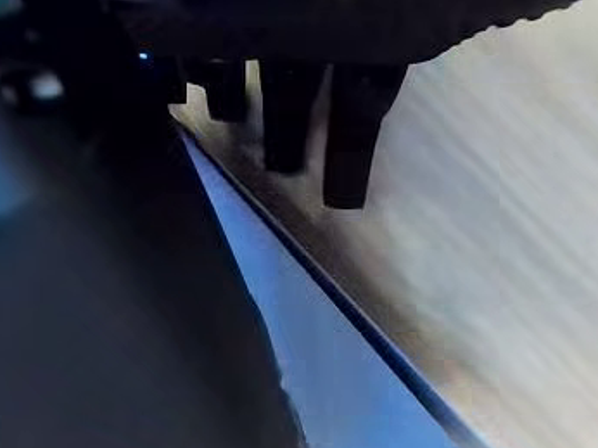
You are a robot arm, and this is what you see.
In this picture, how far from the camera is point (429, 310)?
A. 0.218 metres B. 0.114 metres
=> A
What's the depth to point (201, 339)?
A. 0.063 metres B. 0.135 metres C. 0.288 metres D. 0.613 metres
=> A
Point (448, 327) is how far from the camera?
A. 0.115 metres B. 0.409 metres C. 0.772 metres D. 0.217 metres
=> D
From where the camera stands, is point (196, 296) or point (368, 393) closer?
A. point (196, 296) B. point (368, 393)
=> A
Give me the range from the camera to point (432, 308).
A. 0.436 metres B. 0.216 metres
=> B
